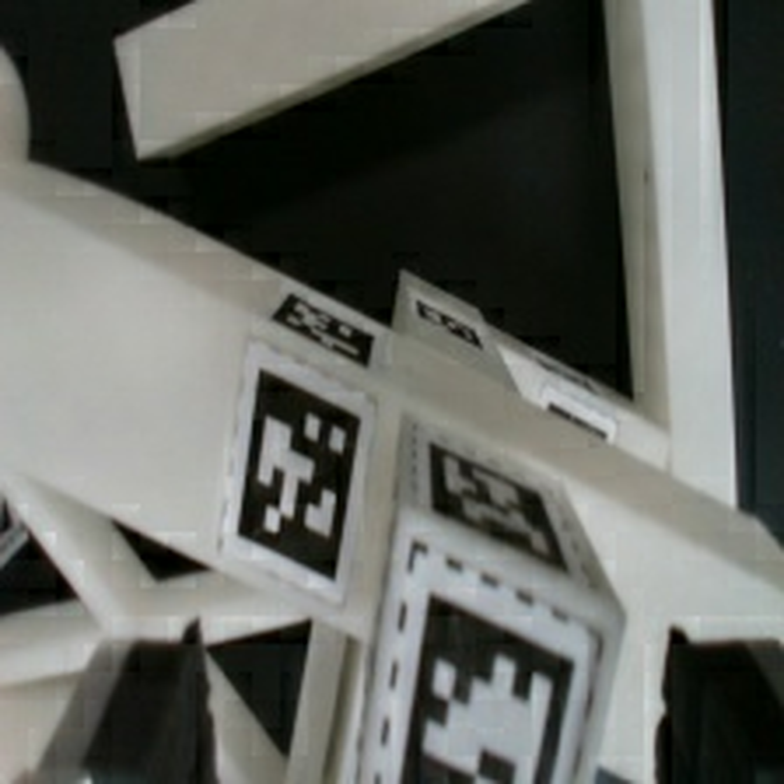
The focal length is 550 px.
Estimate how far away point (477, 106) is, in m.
0.195
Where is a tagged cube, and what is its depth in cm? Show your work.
Position in the image: (498, 631)
Endpoints: (385, 603), (618, 634)
Span in the image = √((618 - 385)² + (634 - 603)²) = 235 px
Physical span ≈ 3.1 cm
Depth = focal length · physical span / span in the image = 550 · 3.1 / 235 = 7.3 cm
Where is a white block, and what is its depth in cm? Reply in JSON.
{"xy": [204, 68], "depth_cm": 16.4}
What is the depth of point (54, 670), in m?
0.122
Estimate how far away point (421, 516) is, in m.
0.072
